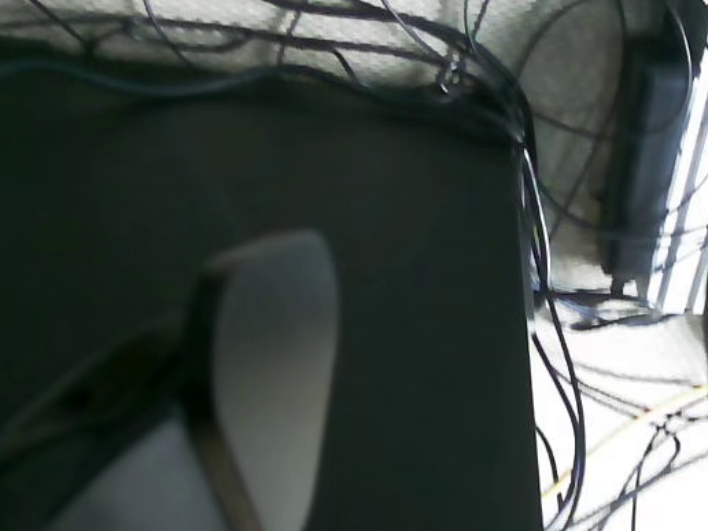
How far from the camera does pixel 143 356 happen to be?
9.0 cm

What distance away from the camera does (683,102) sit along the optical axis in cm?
43.1

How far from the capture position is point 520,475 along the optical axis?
0.895 ft

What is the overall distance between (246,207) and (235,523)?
30.8 centimetres

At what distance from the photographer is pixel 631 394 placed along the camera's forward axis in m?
0.547

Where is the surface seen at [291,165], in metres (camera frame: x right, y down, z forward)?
(-0.029, -0.052, 0.422)

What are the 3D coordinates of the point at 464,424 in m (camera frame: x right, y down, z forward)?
(0.043, 0.063, 0.289)

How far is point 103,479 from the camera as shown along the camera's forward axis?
2.96 inches

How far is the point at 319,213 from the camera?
390 millimetres

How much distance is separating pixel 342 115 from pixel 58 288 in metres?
0.186

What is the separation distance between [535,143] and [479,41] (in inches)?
2.84

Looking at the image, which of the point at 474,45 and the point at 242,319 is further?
the point at 474,45

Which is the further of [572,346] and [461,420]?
[572,346]

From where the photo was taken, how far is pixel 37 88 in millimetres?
470

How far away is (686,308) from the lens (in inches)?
19.69

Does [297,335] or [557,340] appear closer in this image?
[297,335]

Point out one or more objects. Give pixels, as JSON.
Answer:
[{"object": "black box", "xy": [61, 236]}]

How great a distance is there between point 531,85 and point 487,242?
0.461ft
